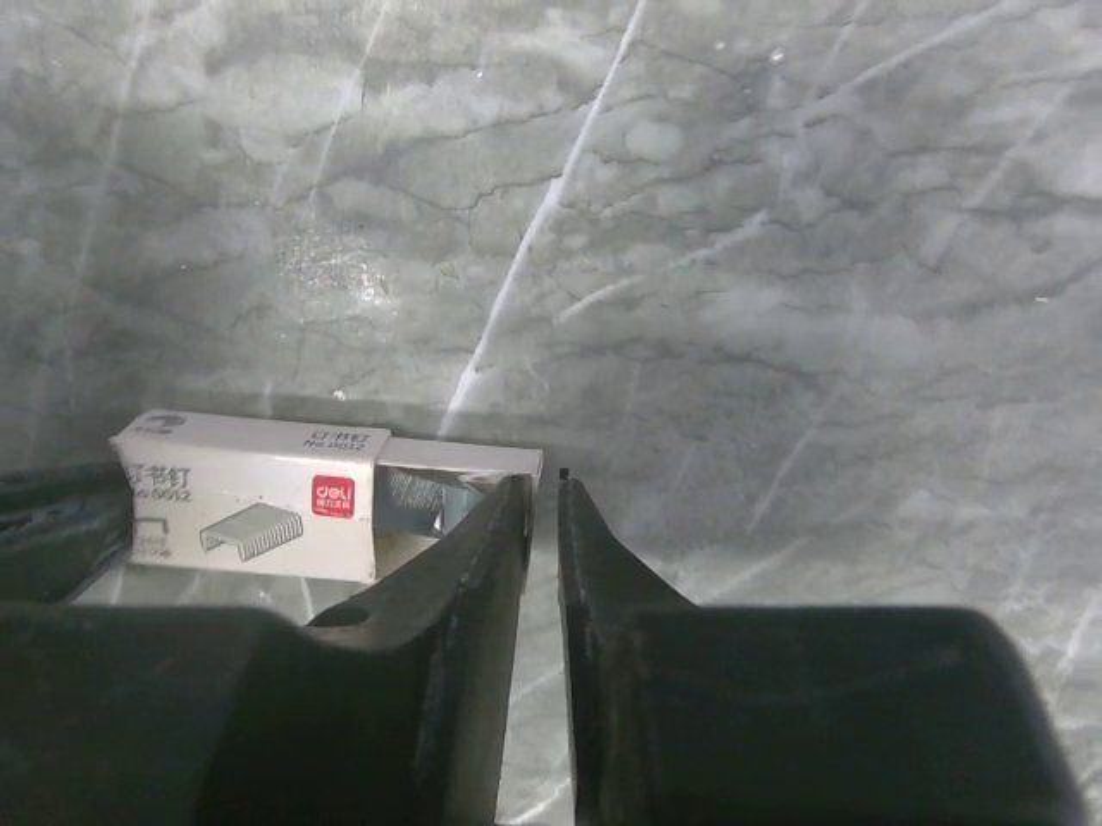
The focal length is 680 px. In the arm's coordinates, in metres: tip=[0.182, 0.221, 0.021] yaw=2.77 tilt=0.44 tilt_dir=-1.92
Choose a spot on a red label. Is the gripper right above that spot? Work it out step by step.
Red label: at (334, 491)
Going straight down, the gripper lands at: (540, 481)
Gap right in the image: about -0.041 m
Gap up in the image: about 0.008 m
Image right, in the arm's axes = (cos(yaw), sin(yaw)) = (cos(2.77), sin(2.77)) = (-0.932, 0.363)
Image up, in the arm's axes = (-sin(yaw), cos(yaw)) = (-0.363, -0.932)
Move = gap right * image right + gap up * image up = -0.041 * (-0.932, 0.363) + 0.008 * (-0.363, -0.932) = (0.035, -0.022) m
Goal = tip + move = (0.182, 0.221) + (0.035, -0.022) = (0.217, 0.199) m
Distance to move = sqrt(0.035^2 + (-0.022)^2) = 0.041 m
Lined up (within 0.02 m)? 0.041 >= 0.02, so no
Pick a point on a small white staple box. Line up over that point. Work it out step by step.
Small white staple box: at (235, 494)
Going straight down, the gripper lands at: (540, 481)
Gap right in the image: about -0.060 m
Gap up in the image: about 0.006 m
Image right, in the arm's axes = (cos(yaw), sin(yaw)) = (cos(2.77), sin(2.77)) = (-0.932, 0.363)
Image up, in the arm's axes = (-sin(yaw), cos(yaw)) = (-0.363, -0.932)
Move = gap right * image right + gap up * image up = -0.060 * (-0.932, 0.363) + 0.006 * (-0.363, -0.932) = (0.054, -0.027) m
Goal = tip + move = (0.182, 0.221) + (0.054, -0.027) = (0.236, 0.194) m
Distance to move = sqrt(0.054^2 + (-0.027)^2) = 0.060 m
Lined up before the move (within 0.02 m)? 0.060 >= 0.02, so no
